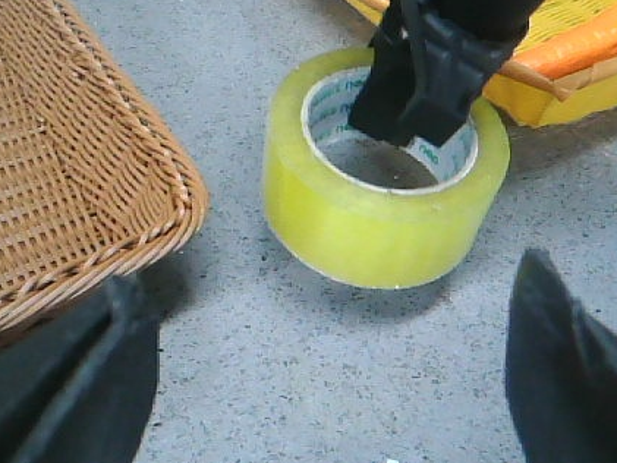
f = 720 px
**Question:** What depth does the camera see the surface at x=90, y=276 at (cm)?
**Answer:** 29.5

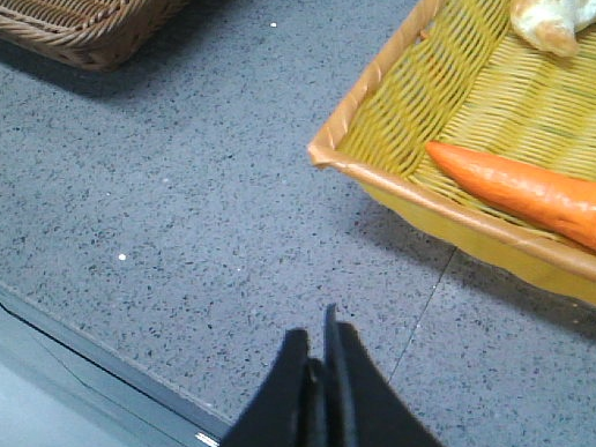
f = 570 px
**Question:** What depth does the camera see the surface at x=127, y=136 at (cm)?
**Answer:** 41.3

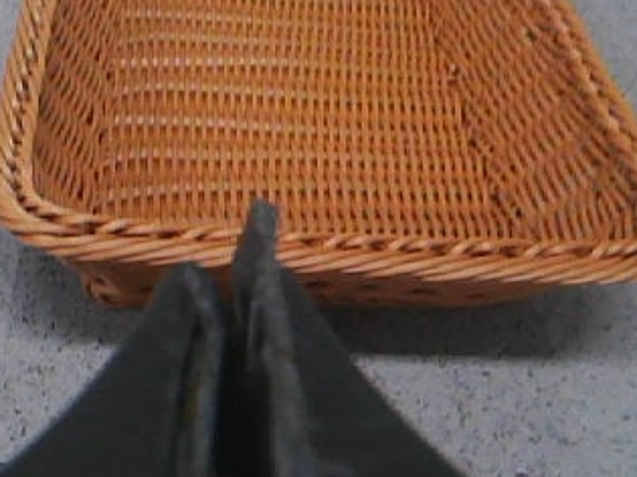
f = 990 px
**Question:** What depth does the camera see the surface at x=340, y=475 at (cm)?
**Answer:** 7.5

